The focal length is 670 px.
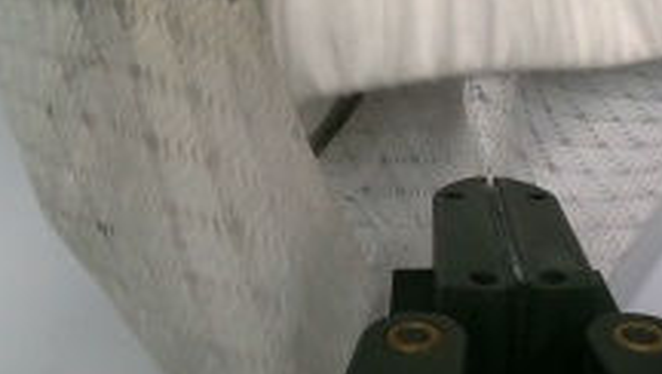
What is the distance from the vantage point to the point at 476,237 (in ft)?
0.284

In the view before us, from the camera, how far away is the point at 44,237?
0.444 feet

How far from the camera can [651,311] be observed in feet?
0.380

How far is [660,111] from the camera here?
12.6 cm

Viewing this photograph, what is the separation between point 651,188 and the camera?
119 millimetres

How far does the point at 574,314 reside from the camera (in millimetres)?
73

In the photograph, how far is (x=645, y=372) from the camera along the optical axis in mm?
60

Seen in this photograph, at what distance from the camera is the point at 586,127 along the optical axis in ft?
0.420

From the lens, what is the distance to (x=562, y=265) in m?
0.077
